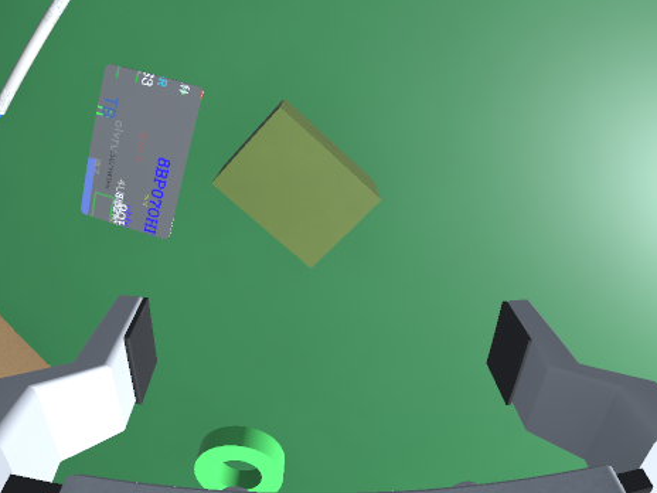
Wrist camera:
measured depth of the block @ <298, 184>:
8.9 in
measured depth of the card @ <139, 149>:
9.8 in
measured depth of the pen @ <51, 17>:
8.4 in
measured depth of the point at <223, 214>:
10.4 in
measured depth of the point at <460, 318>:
11.6 in
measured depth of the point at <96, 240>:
10.6 in
